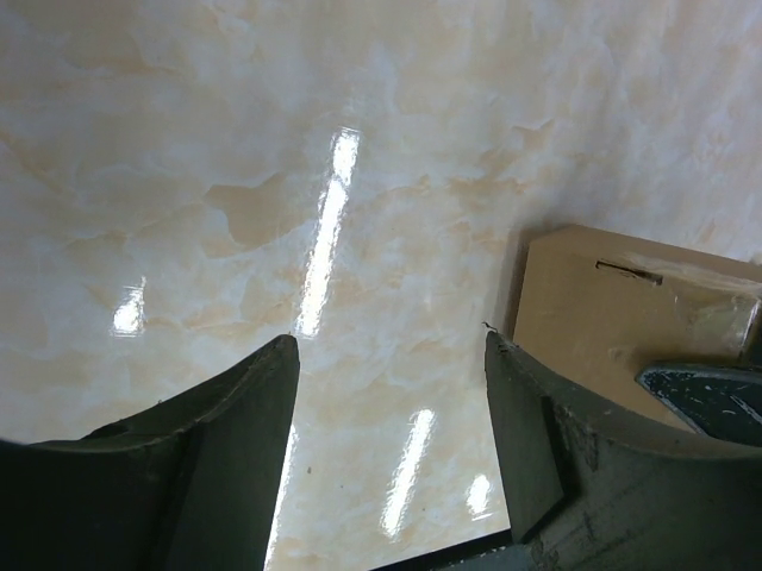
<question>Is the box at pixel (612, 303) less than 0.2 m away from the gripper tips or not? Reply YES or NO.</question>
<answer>YES.</answer>
